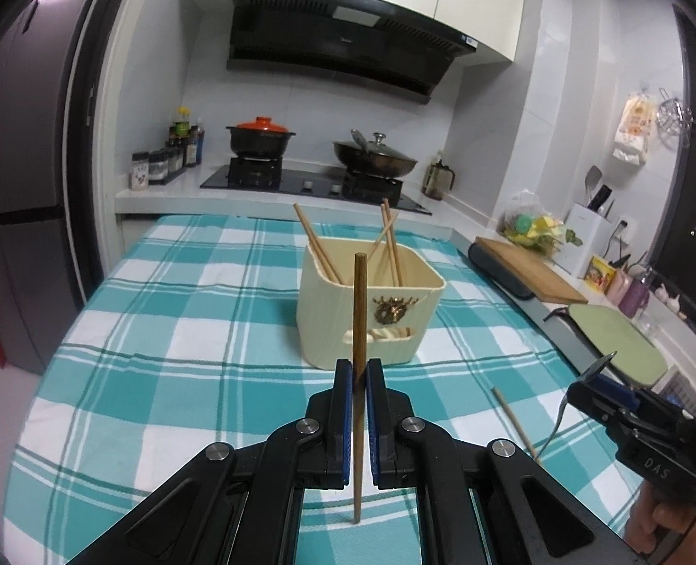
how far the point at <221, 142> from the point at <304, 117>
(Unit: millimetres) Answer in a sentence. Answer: A straight line from the point at <221, 142> to the point at <304, 117> would be 375 mm long.
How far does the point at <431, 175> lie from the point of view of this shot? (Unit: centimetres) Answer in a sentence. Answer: The camera sees the point at <431, 175> at a depth of 126.7 cm.
